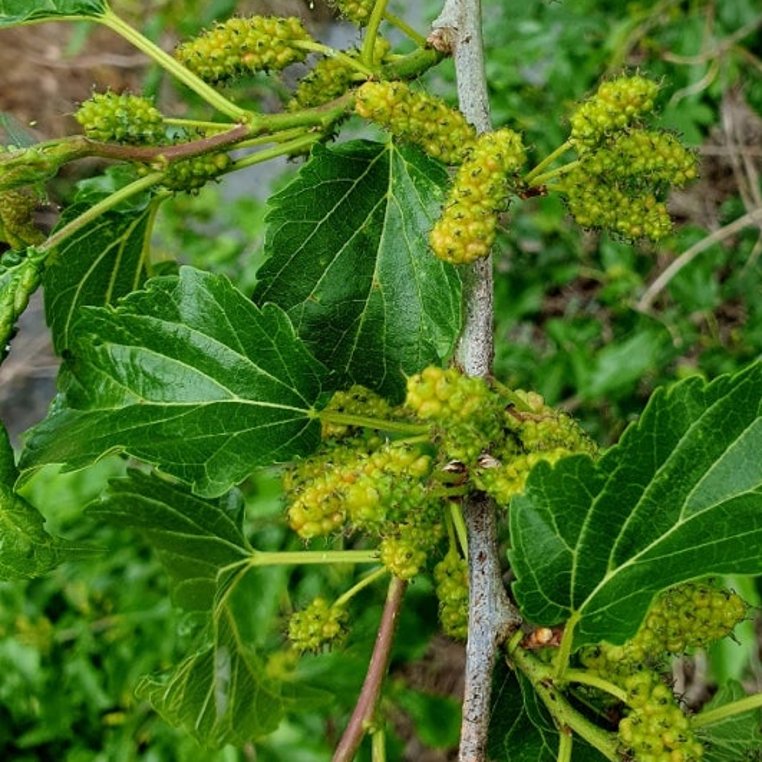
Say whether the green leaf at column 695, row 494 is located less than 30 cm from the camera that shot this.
yep

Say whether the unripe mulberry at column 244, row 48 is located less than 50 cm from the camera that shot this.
yep

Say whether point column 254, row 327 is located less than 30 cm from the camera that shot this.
yep

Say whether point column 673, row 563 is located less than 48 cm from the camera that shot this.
yep

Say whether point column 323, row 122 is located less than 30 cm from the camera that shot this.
yep

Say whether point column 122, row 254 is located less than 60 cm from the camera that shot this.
yep

